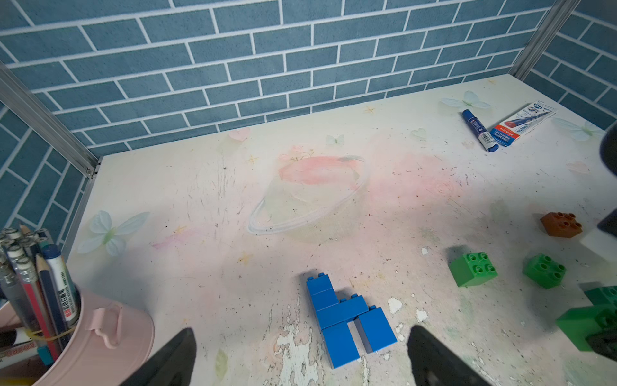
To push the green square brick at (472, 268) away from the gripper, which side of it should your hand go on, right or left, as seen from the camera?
left
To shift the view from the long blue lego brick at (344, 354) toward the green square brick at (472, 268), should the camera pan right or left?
right
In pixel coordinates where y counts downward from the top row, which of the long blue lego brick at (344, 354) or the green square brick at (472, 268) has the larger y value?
the long blue lego brick
